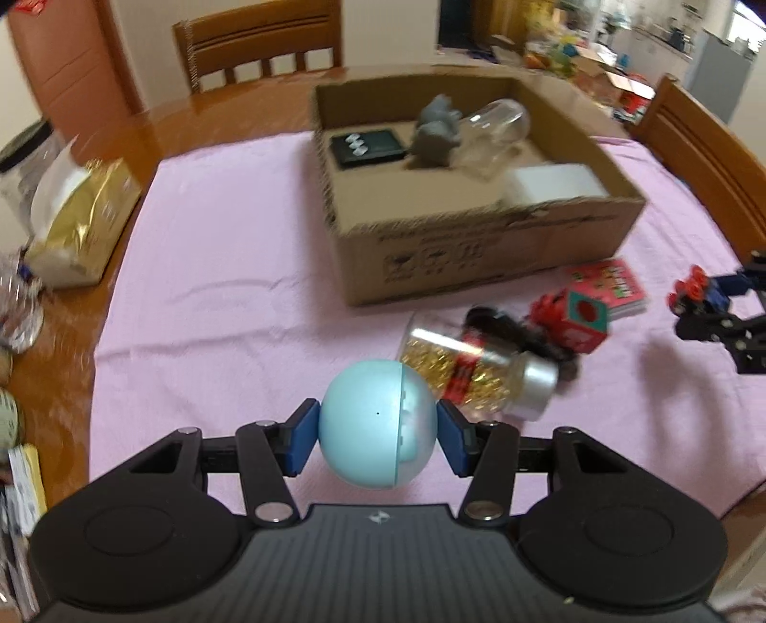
Operator: What's the actual width across the pale blue ball seen at (378, 407)? Tell me briefly.
Robot: Just about 4.6 cm.
Operator: Depth of the pink cloth seen at (230, 323) from the viewer? Tell me briefly.
Robot: It's about 24.8 cm away.
Operator: which is deeper the grey figurine seen at (437, 131) or the cardboard box seen at (408, 230)
Tell me briefly.
Robot: The grey figurine, I'd say.
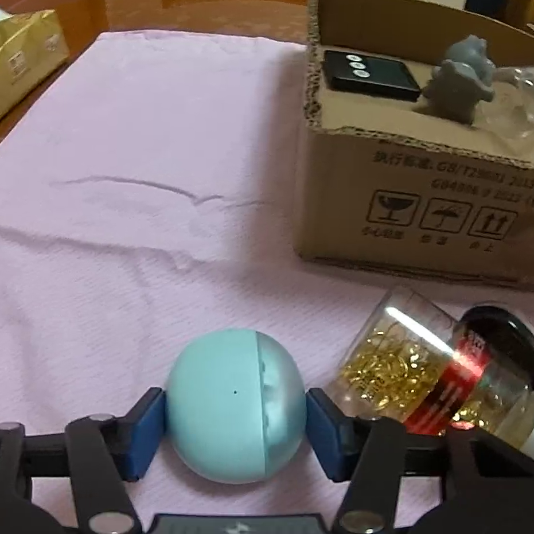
Operator: What's the actual width across the pale teal ball seen at (234, 388)? Tell me briefly.
Robot: Just about 4.5 cm.
Operator: Depth of the pink cloth seen at (125, 225) from the viewer? Tell me briefly.
Robot: It's about 21.6 cm away.
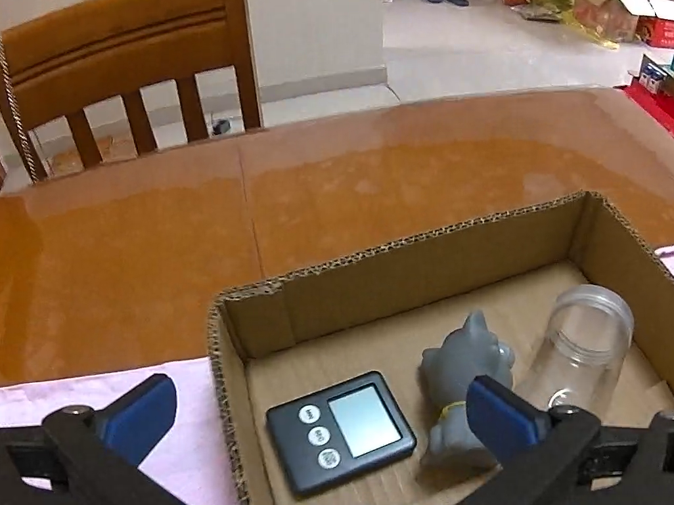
Operator: What's the actual width across the black digital timer seen at (347, 429)? Tell me briefly.
Robot: Just about 6.8 cm.
Operator: Depth of the black digital timer seen at (347, 429) from the viewer? Tell me briefly.
Robot: It's about 24.7 cm away.
